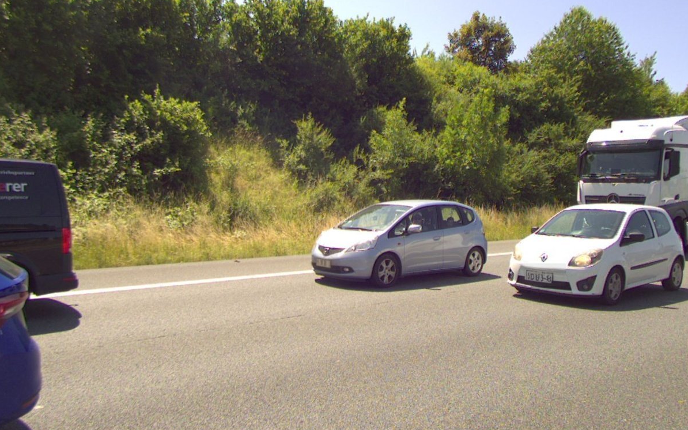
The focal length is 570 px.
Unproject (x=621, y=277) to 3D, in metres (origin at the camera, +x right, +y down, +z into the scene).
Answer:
(4.13, 0.90, 8.64)

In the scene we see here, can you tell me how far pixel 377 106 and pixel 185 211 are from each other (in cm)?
1381

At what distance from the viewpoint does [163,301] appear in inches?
323

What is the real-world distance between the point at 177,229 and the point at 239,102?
38.8 feet

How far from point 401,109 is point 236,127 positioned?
8.52 m

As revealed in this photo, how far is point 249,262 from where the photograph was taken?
516 inches

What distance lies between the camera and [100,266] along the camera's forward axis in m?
12.3

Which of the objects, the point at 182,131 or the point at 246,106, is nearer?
the point at 182,131

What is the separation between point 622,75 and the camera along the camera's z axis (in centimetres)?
4197

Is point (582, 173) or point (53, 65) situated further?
point (53, 65)

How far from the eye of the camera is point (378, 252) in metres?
9.77

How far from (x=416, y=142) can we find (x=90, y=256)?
1800cm

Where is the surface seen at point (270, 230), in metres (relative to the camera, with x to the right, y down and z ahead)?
(-2.10, 0.44, 16.23)

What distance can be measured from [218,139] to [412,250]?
15.7 m

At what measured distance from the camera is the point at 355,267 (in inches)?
382

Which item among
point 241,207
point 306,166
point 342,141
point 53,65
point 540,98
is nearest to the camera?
point 241,207

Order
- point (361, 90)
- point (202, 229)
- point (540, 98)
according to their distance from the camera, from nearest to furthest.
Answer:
point (202, 229), point (361, 90), point (540, 98)

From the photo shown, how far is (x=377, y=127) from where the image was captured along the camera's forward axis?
2854cm

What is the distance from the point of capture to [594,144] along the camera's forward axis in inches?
687

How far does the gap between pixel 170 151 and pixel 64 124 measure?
362 centimetres

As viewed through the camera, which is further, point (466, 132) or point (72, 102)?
point (466, 132)

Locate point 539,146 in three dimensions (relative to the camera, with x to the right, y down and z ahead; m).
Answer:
(11.36, -3.84, 33.47)

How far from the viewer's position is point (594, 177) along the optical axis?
1721 cm
